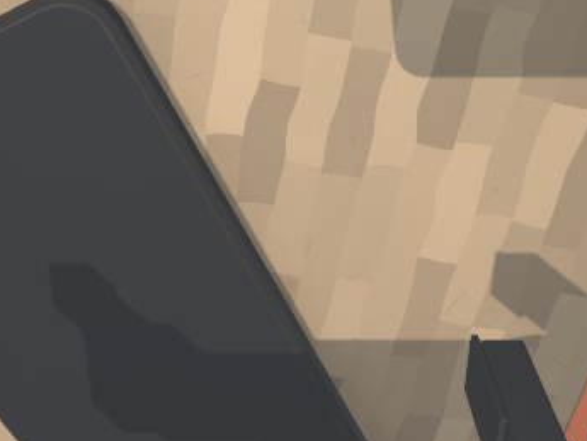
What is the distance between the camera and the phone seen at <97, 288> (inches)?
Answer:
around 6.8 inches
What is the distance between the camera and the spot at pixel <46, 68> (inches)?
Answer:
around 5.8 inches
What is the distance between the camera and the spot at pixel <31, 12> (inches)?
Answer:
around 5.6 inches
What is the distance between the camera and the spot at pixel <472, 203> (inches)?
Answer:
around 6.9 inches
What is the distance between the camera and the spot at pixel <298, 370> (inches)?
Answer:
around 7.3 inches
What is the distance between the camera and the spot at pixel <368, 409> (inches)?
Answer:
around 7.9 inches
